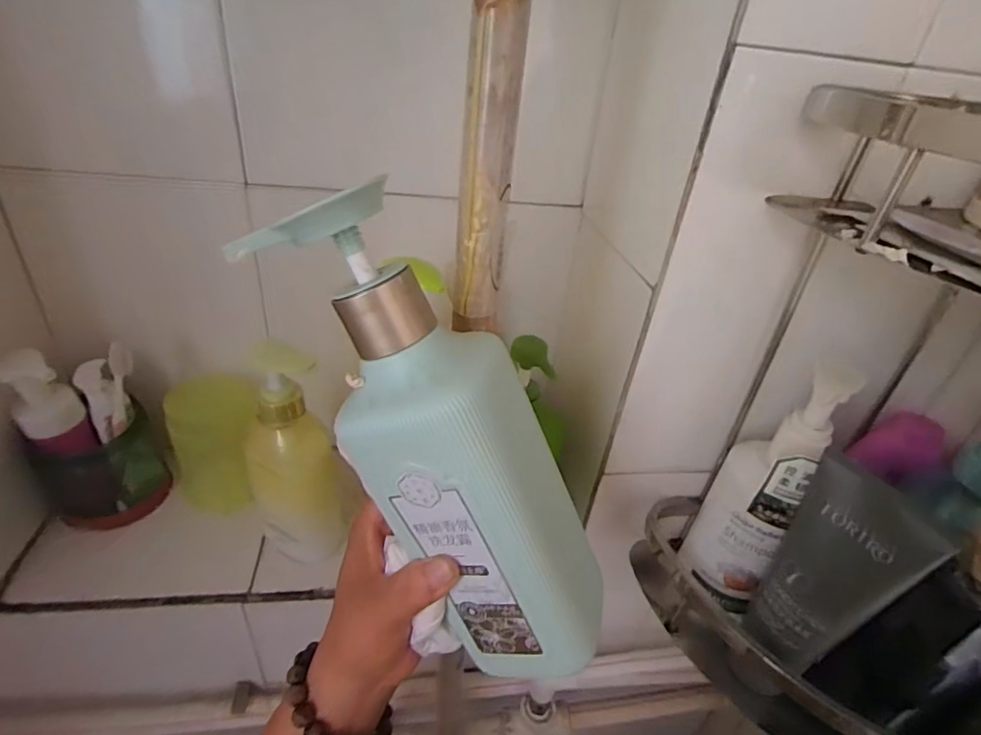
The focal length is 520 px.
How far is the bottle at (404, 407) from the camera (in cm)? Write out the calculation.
Edge pixels: (308, 205), (577, 675)
Physical size ≈ 25.1 cm
Apparent size = √((577 − 308)² + (675 − 205)²) = 542 px
Distance from the camera = focal length × physical size ÷ apparent size = 520 × 25.1 ÷ 542 = 24.1 cm
